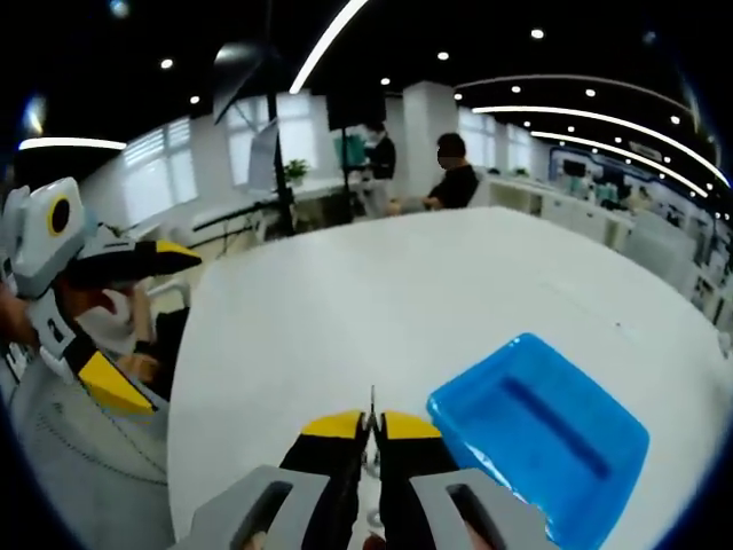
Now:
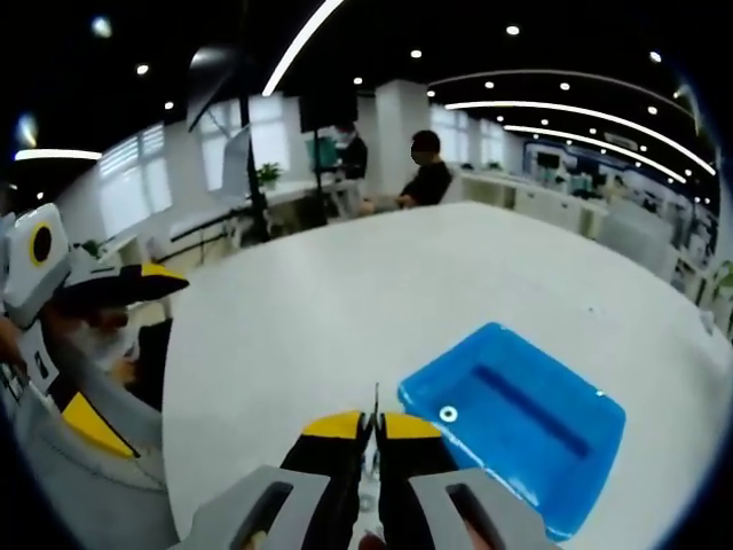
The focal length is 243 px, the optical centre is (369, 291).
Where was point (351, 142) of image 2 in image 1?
[379, 142]
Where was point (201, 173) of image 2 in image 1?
[227, 167]
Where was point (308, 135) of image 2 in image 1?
[336, 133]
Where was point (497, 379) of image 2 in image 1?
[526, 393]
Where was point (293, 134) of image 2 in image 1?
[321, 132]
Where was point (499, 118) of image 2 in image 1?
[526, 124]
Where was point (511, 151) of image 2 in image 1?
[538, 158]
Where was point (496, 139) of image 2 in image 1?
[523, 145]
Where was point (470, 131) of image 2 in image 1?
[497, 135]
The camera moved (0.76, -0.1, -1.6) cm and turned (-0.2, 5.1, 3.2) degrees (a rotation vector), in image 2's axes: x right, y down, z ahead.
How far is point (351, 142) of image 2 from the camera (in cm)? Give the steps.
In image 1: (379, 142)
Lens distortion: too large to triangulate
Depth by eye ≈ 202.8 cm
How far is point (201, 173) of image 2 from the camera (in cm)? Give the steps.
In image 1: (227, 167)
Lens distortion: too large to triangulate
Depth by eye ≈ 273.9 cm
